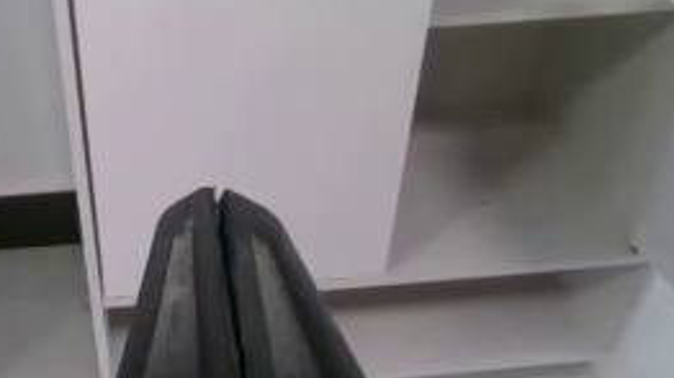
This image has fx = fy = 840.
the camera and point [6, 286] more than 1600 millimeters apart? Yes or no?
no
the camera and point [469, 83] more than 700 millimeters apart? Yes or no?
yes
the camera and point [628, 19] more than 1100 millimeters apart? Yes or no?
no
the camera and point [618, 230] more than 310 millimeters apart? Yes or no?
yes
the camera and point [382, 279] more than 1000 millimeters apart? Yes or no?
no
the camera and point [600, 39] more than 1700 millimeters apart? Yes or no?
no
